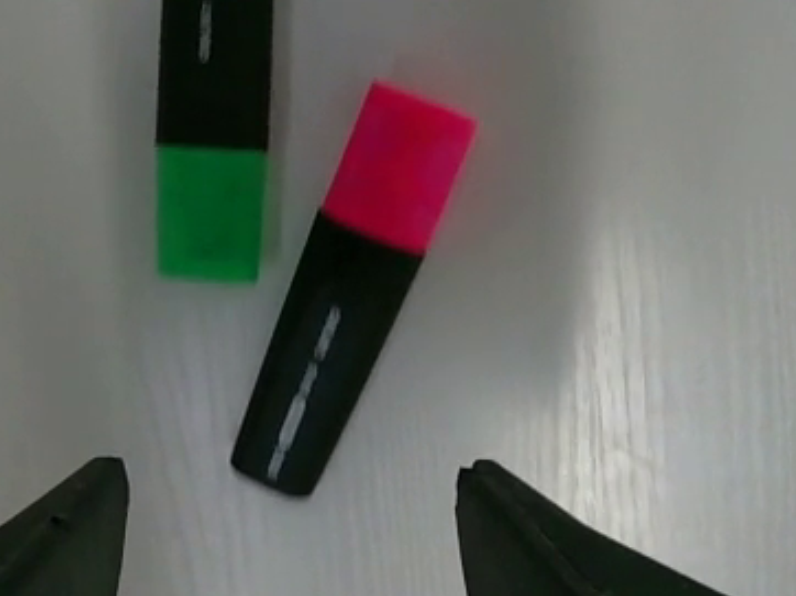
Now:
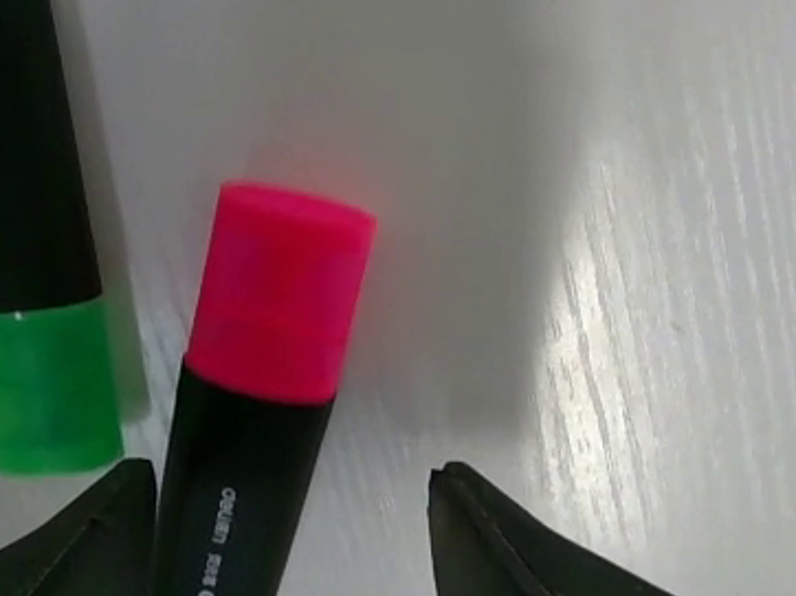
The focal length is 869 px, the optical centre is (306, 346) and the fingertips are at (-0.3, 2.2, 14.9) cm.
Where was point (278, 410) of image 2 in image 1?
[383, 252]
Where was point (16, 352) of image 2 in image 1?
[195, 182]
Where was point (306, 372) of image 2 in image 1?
[410, 226]
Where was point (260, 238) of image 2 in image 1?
[393, 122]
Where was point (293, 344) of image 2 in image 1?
[403, 203]
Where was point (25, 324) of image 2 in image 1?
[207, 162]
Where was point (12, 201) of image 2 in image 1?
[220, 70]
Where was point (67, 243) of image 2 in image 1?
[251, 109]
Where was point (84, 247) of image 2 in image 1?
[262, 114]
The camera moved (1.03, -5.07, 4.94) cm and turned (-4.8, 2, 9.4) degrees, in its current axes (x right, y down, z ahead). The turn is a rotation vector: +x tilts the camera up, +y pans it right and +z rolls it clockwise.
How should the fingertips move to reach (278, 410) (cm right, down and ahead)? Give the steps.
In image 1: (383, 252)
Lens distortion: small
With the camera's turn undone = (383, 252) rotated by (4.8, -2, -9.4) degrees = (331, 169)
Disparity in y = 169 − 410 = -241 px
Pixels from centre = 169 − 346 = -177 px
Depth = (focal length × move down − pixels from centre × move ahead) ÷ disparity = (869 × (-5.07) − (-177) × 4.94) ÷ (-241) = (-4405.83 − (-874.38)) ÷ (-241) = -3531.45 ÷ (-241) = 14.7 cm
Right of the camera = (x − centre x) × depth ÷ focal length = (278 − 306) × 14.7 ÷ 869 = -0.5 cm
Down from the camera = (y − centre y) × depth ÷ focal length = (410 − 346) × 14.7 ÷ 869 = 1.1 cm
Offset = (right, down, depth) − fingertips = (-0.5, 1.1, 14.7) − (-0.3, 2.2, 14.9) = (-0.2, -1.1, -0.2) cm
Between the fingers? maybe
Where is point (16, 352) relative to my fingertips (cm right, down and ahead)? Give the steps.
In image 1: (195, 182)
Lens distortion: small
With the camera's turn undone = (195, 182) rotated by (4.8, -2, -9.4) degrees = (130, 128)
Disparity in y = 128 − 352 = -224 px
Pixels from centre = 128 − 346 = -218 px
Depth = (focal length × move down − pixels from centre × move ahead) ÷ disparity = (869 × (-5.07) − (-218) × 4.94) ÷ (-224) = (-4405.83 − (-1076.92)) ÷ (-224) = -3328.91 ÷ (-224) = 14.9 cm
Right of the camera = (x − centre x) × depth ÷ focal length = (16 − 306) × 14.9 ÷ 869 = -5.0 cm
Down from the camera = (y − centre y) × depth ÷ focal length = (352 − 346) × 14.9 ÷ 869 = 0.1 cm
Offset = (right, down, depth) − fingertips = (-5.0, 0.1, 14.9) − (-0.3, 2.2, 14.9) = (-4.7, -2.1, 0.0) cm
Between the fingers? no
